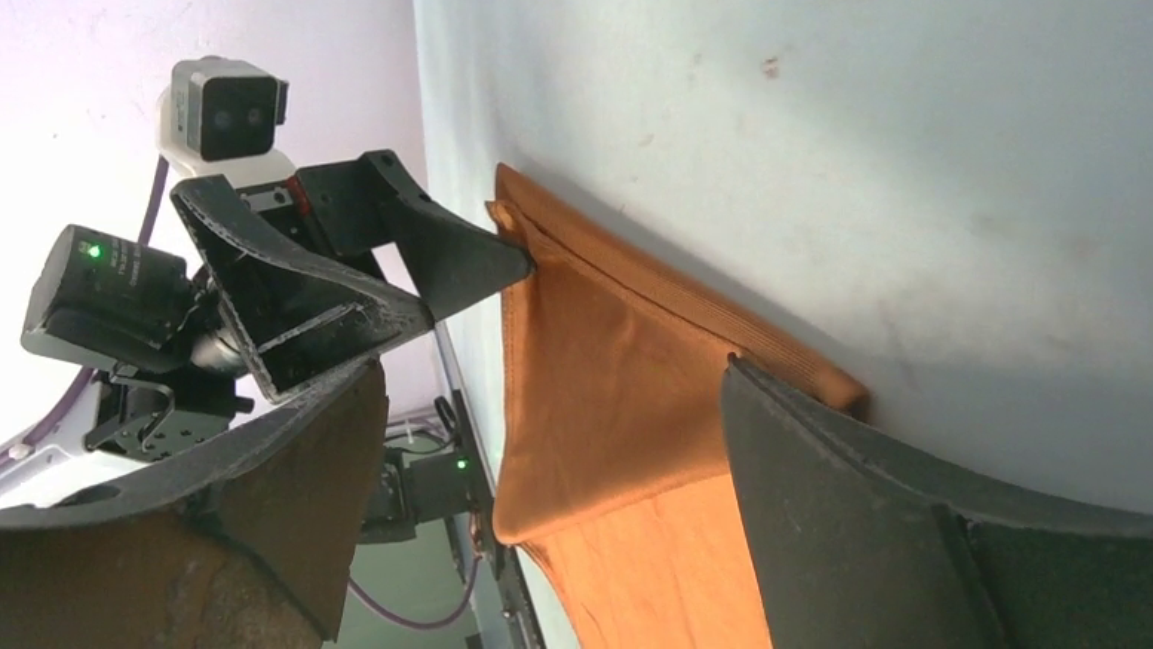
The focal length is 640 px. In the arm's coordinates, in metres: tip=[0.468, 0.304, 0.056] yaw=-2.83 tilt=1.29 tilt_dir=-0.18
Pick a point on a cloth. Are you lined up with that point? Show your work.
Cloth: pixel (613, 507)
Where the gripper would land if lowered vertically: (696, 341)
Offset right in the picture: about -0.038 m
Offset up in the picture: about -0.085 m
Picture right, in the arm's axes = (cos(yaw), sin(yaw)) = (cos(-2.83), sin(-2.83)) = (-0.952, -0.307)
Picture up, in the arm's axes = (-sin(yaw), cos(yaw)) = (0.307, -0.952)
Move = offset right * picture right + offset up * picture up = -0.038 * (-0.952, -0.307) + (-0.085) * (0.307, -0.952) = (0.010, 0.093) m
Goal = tip + move = (0.468, 0.304) + (0.010, 0.093) = (0.478, 0.397) m
Distance to move = sqrt(0.010^2 + 0.093^2) = 0.094 m
Lined up (within 0.02 m)? 0.094 >= 0.02, so no
